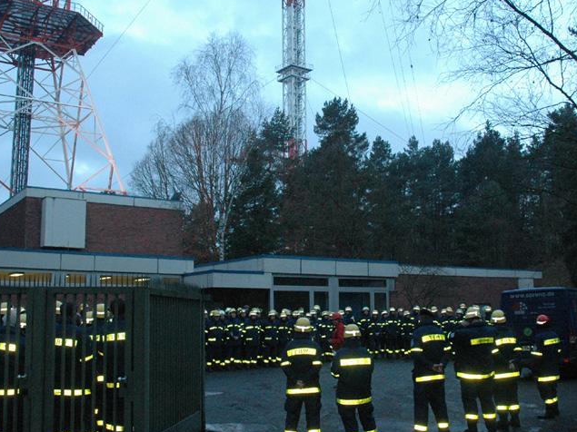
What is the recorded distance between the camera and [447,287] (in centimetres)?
3652

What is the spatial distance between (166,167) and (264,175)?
223 inches

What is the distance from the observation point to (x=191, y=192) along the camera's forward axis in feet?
118

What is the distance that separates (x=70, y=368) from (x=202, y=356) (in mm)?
2751

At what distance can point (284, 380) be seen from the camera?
17.4 metres

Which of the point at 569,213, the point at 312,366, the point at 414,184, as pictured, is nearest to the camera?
the point at 312,366

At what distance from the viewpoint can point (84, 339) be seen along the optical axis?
7313 mm

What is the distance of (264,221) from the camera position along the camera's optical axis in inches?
1535

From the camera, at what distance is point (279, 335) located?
70.7ft

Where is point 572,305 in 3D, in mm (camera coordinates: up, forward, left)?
(-2242, 16762, -7123)

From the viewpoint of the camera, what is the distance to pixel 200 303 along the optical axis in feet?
32.5

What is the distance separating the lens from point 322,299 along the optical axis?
30.7m

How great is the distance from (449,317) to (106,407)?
19447mm

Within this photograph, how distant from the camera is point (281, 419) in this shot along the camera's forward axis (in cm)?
1167

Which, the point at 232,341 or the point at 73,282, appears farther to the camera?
the point at 232,341

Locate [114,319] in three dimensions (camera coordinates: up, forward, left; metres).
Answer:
(-1.09, 7.18, 1.83)

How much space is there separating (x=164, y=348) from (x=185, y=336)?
113 centimetres

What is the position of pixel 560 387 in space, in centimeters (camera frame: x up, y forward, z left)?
(-399, 1555, -630)

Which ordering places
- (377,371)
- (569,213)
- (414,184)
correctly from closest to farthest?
(569,213), (377,371), (414,184)

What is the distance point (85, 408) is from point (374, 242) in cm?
4055

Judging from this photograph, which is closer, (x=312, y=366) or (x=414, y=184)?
(x=312, y=366)

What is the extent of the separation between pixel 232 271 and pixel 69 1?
22.6 meters

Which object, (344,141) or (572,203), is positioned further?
(344,141)
